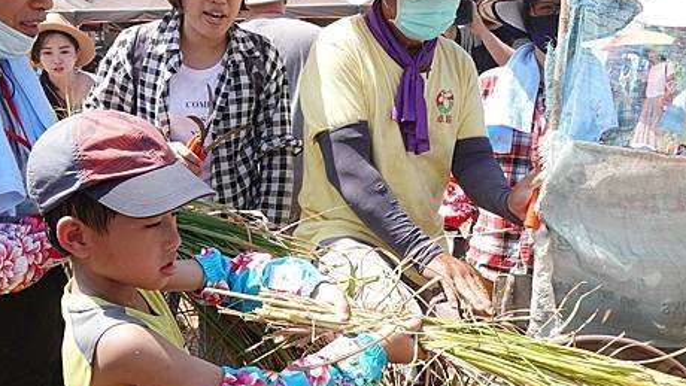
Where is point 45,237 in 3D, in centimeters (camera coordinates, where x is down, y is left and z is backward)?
(9, 61, -191)

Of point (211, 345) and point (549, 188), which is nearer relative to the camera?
point (549, 188)

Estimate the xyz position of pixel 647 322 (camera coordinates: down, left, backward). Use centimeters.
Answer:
(24, -57, -179)

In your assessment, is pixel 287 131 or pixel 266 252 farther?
pixel 287 131

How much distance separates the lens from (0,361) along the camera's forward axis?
6.59 ft

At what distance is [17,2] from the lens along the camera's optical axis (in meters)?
2.04

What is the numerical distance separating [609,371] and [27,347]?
4.15 feet

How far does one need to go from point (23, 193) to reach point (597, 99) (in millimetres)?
1170

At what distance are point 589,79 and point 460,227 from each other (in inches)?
66.2

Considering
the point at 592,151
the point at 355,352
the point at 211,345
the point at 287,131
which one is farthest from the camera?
the point at 287,131

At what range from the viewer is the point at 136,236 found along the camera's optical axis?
1.50 metres

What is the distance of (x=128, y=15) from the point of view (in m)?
9.43

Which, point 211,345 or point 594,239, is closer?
point 594,239

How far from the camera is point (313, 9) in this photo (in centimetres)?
898

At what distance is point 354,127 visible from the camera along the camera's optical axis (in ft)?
7.79

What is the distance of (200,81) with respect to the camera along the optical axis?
273 cm

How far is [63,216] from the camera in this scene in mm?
1503

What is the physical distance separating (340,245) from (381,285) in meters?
0.36

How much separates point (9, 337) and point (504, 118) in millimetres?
1850

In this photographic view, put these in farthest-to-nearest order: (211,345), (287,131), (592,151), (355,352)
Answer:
(287,131), (211,345), (592,151), (355,352)

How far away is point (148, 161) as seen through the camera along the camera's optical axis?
4.89ft

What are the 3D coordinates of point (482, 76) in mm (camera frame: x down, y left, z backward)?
(-449, -538, -3685)

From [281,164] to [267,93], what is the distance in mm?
220
